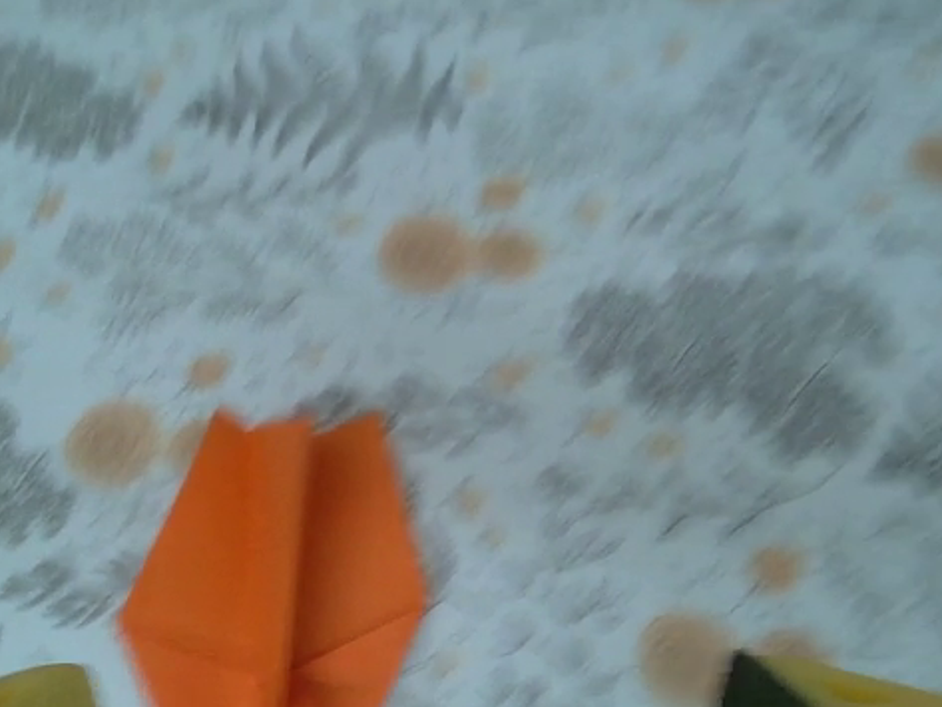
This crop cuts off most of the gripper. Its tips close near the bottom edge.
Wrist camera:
**Question:** gripper axis vs the paper plane at 283,620: inside 50 mm? Answer yes or no.
**Answer:** no

**Question:** Along the gripper's forward direction, how far do the fingertips have left to the paper plane at 283,620?
**Answer:** The along-axis distance from the fingertips to the paper plane at 283,620 works out to 153 mm.

